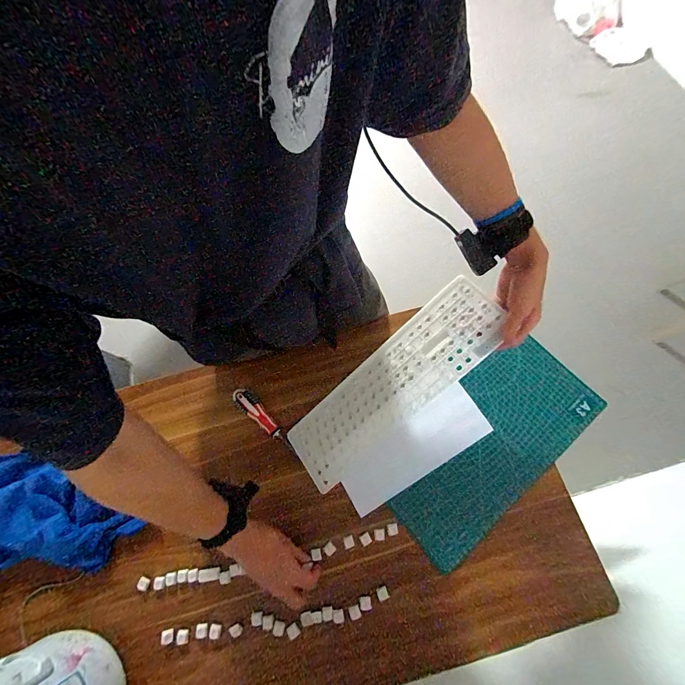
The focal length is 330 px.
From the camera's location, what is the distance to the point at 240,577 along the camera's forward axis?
1.881 feet

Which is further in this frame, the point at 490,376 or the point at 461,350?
the point at 490,376

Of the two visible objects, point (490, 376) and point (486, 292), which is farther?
point (490, 376)

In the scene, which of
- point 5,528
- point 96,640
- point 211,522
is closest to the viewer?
point 211,522

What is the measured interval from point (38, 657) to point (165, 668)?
0.613 feet

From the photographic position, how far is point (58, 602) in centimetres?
57.8

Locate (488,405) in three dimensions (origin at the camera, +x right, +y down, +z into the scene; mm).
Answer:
(286, 123, 649)

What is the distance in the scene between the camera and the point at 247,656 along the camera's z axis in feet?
1.772

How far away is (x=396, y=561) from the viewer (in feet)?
1.861

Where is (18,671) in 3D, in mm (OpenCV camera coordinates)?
(-414, 420, 422)

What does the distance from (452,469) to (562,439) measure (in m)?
0.210

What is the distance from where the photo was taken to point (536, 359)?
2.214 ft

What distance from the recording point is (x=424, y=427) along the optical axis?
2.108 ft

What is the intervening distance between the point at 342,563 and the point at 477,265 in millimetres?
536

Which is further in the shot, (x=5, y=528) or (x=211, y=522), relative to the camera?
(x=5, y=528)

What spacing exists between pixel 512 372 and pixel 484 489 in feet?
0.770

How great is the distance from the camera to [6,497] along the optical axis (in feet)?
1.949

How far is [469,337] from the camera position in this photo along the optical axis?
54.4 centimetres

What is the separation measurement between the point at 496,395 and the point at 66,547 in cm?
82.8

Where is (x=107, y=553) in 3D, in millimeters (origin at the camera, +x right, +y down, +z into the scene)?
(-418, 376, 590)

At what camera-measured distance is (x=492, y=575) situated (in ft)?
1.849

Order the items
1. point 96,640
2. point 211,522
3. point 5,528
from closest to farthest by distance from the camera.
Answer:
point 211,522, point 96,640, point 5,528

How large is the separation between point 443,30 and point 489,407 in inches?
22.55
